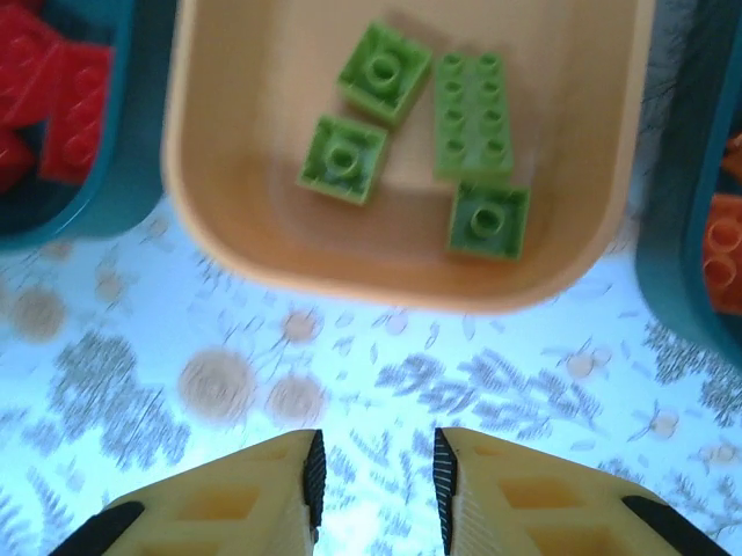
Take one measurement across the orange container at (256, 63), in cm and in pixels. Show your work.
True size ~ 16.2 cm
Edges: (164, 155), (632, 155)
Apparent size = 632 - 164 = 468 px
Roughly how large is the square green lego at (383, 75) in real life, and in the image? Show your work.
True size ~ 3.5 cm
Edges: (364, 110), (404, 38)
Apparent size = sqrt((404 - 364)**2 + (110 - 38)**2) = 82 px
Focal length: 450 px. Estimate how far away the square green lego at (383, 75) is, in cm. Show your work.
Depth = focal length * true size / apparent size = 450 * 3.5 / 82 = 19.2 cm
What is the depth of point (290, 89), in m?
0.221
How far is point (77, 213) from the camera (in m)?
0.165
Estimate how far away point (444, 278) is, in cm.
19.7
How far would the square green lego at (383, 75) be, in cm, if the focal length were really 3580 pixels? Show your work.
Depth = focal length * true size / apparent size = 3580 * 3.5 / 82 = 152.8 cm
